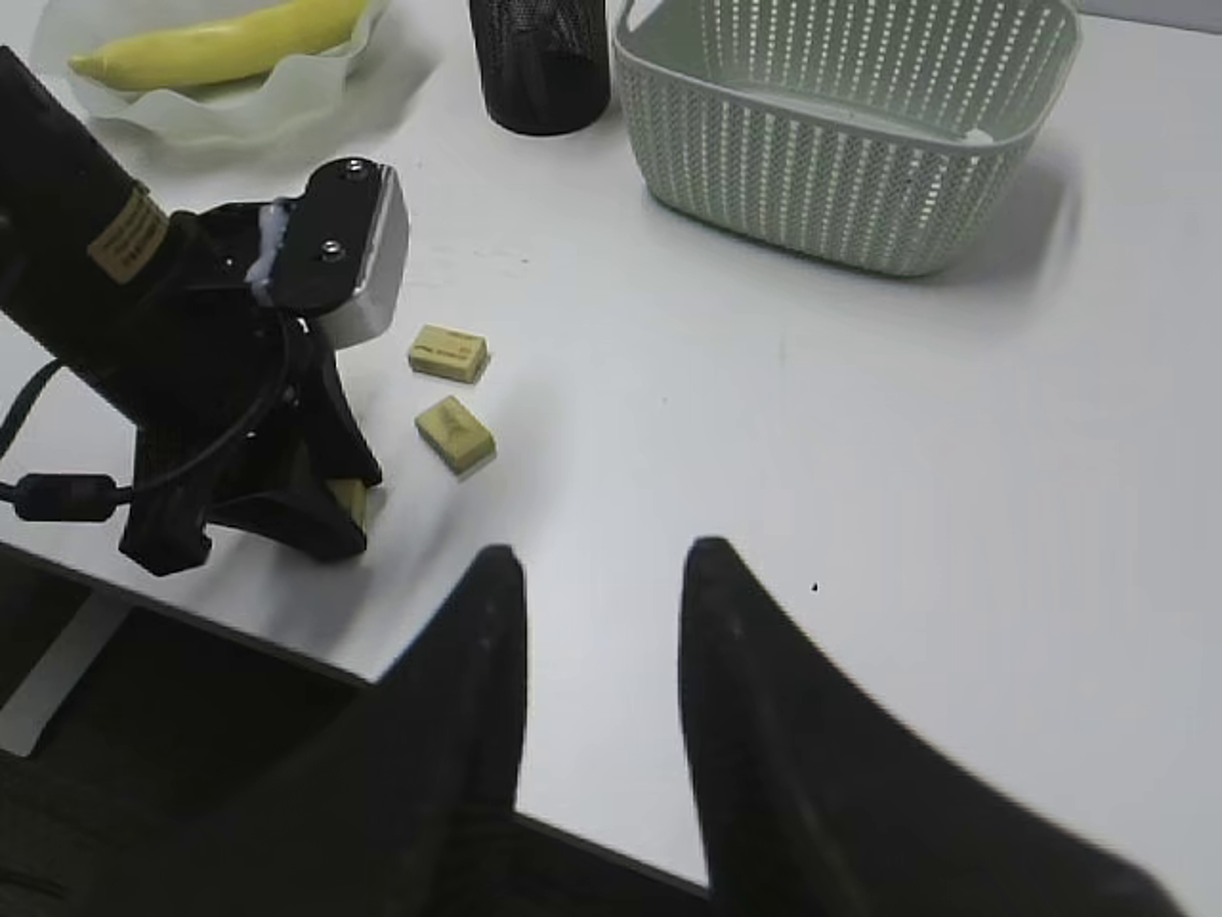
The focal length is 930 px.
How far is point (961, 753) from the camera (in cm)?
32.6
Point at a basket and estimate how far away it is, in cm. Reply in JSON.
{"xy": [854, 132], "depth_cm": 39.5}
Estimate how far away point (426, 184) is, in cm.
52.0
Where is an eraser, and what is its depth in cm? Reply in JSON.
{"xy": [447, 425], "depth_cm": 40.7}
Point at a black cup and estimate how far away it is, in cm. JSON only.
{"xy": [541, 48], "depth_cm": 50.4}
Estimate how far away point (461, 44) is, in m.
0.60
